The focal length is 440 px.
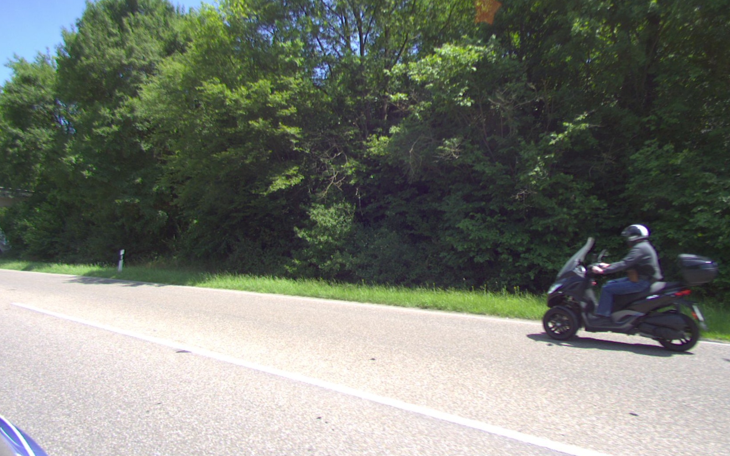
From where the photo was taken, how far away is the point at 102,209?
93.3ft

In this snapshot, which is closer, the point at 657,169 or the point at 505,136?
the point at 657,169

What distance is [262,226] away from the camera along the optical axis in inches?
791

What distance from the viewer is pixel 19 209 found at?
3811 cm

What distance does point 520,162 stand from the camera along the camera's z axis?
12953 mm

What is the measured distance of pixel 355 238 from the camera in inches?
603

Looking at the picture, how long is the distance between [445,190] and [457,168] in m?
0.81

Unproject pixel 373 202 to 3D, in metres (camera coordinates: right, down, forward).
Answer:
(0.31, -0.89, 15.99)

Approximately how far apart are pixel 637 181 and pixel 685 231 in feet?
8.17

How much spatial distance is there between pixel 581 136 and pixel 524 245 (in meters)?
3.34

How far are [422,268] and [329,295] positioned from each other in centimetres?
370

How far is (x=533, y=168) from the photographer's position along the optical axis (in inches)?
471

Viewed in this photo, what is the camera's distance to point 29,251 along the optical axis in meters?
31.8

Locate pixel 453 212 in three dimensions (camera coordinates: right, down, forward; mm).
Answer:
(2738, -467, 13478)

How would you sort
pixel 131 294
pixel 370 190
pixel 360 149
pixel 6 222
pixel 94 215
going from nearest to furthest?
pixel 131 294 < pixel 370 190 < pixel 360 149 < pixel 94 215 < pixel 6 222

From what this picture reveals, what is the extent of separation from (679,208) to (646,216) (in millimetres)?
1199

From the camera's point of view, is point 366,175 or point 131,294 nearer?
point 131,294

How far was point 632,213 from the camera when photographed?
38.0 ft

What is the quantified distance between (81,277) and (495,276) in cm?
1765

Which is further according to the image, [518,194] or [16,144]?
[16,144]

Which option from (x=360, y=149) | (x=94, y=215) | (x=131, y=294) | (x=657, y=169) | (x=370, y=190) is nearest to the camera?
(x=657, y=169)

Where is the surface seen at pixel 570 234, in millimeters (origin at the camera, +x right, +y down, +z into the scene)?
(5605, 178, 11851)

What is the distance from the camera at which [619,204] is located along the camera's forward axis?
1204 centimetres
